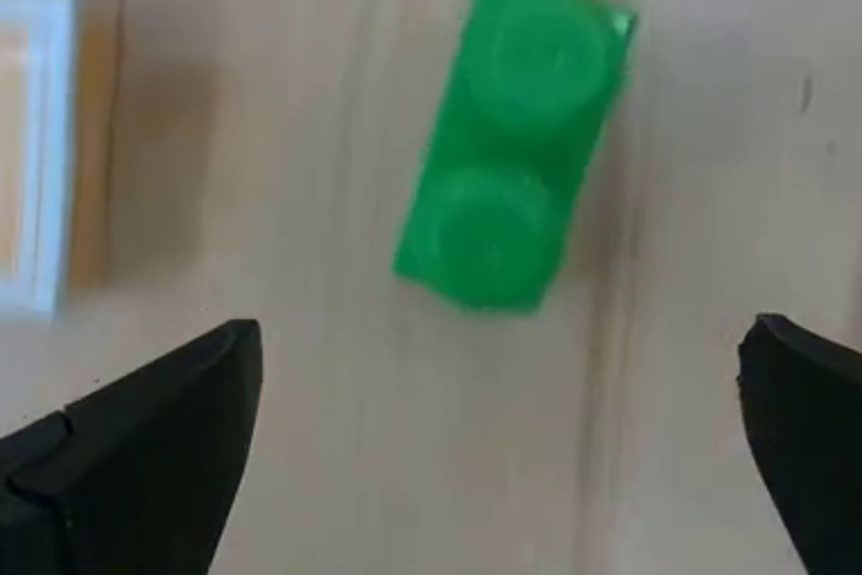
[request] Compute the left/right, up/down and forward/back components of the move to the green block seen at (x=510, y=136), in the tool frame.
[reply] Right 0.3 cm, up 2.6 cm, forward 2.5 cm
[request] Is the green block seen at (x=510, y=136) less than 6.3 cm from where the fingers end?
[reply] Yes
